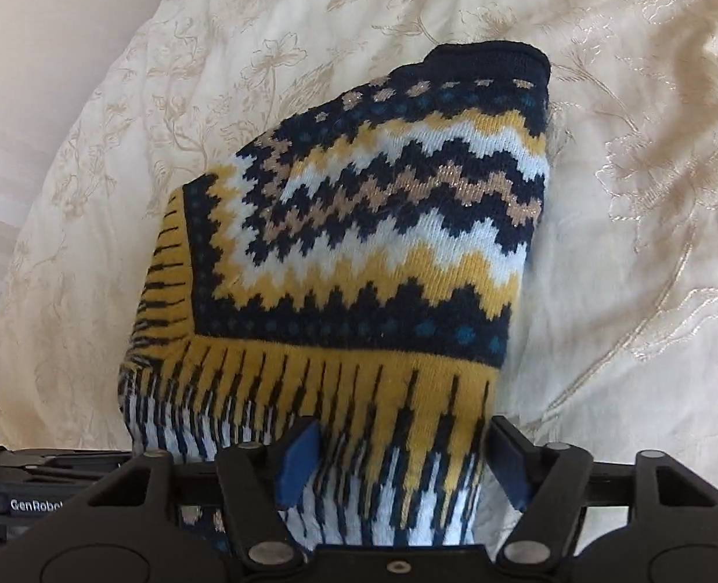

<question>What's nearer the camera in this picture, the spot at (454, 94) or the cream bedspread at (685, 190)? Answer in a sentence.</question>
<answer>Out of the spot at (454, 94) and the cream bedspread at (685, 190), closest to the camera is the cream bedspread at (685, 190).</answer>
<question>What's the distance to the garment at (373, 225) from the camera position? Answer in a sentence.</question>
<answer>The distance between the lens and the garment at (373, 225) is 7.0 inches.</answer>
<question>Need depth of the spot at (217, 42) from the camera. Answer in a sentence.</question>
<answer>The camera is separated from the spot at (217, 42) by 16.6 inches.</answer>
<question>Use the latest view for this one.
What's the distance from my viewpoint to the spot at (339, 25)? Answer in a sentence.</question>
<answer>The range from the camera to the spot at (339, 25) is 12.5 inches.</answer>
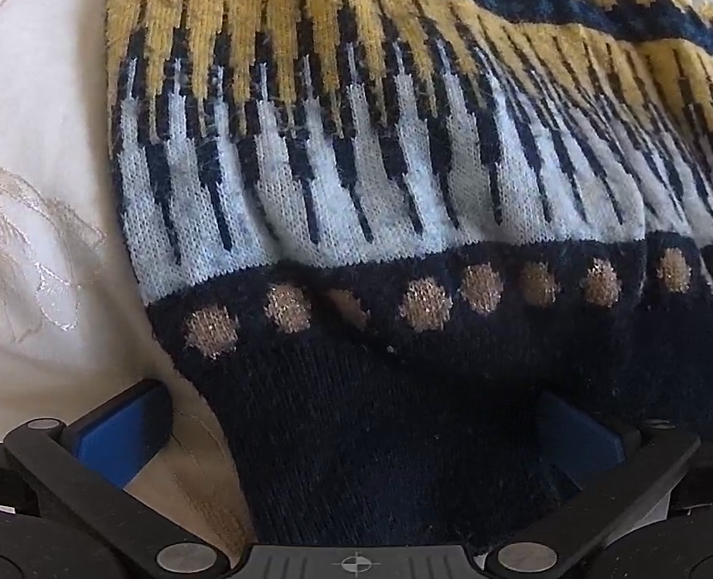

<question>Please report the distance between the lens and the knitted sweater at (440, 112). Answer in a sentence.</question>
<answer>Seen from the camera, the knitted sweater at (440, 112) lies at a depth of 5.2 inches.</answer>
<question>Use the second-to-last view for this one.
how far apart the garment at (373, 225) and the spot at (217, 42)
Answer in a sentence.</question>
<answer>The segment joining the garment at (373, 225) and the spot at (217, 42) has a length of 15.6 inches.</answer>
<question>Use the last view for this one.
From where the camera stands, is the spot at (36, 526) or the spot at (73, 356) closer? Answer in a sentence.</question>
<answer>Between the spot at (36, 526) and the spot at (73, 356), the one that comes first in depth is the spot at (36, 526).</answer>
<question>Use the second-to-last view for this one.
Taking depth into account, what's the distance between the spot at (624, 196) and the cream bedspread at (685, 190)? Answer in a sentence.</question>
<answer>The segment joining the spot at (624, 196) and the cream bedspread at (685, 190) has a length of 1.2 inches.</answer>
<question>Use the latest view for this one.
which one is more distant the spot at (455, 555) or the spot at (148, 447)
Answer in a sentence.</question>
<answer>Of the spot at (455, 555) and the spot at (148, 447), the one with the larger depth is the spot at (148, 447).</answer>
